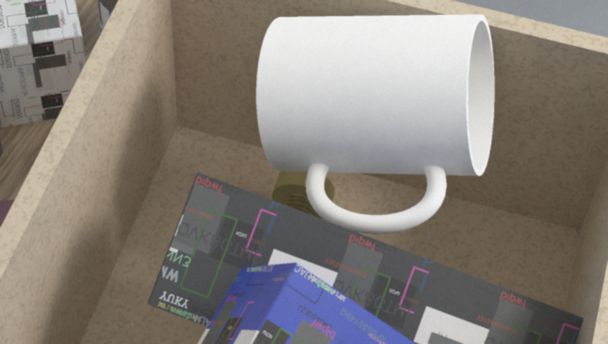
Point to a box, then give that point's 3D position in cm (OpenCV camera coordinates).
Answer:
[348, 264], at (2.2, 4.7, 67.6)

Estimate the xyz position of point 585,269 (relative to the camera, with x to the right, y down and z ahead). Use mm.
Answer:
(161, 55, 759)

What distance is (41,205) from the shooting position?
663 mm

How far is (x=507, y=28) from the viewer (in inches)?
29.15

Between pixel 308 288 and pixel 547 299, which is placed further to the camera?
pixel 547 299

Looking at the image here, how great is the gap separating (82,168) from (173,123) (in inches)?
6.98

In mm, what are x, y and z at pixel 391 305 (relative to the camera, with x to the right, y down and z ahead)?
(45, 68, 678)

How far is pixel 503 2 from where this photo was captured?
1252mm

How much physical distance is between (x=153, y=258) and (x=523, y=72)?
258mm

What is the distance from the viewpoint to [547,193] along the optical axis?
0.844 m

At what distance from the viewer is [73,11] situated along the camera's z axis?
2.807 feet

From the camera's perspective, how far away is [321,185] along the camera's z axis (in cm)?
72.0

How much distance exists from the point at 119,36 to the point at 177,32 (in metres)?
0.102

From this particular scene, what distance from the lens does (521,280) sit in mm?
840

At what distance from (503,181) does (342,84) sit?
0.195 meters

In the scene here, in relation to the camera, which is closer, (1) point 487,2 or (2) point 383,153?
(2) point 383,153

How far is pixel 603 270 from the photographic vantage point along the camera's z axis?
2.169 ft
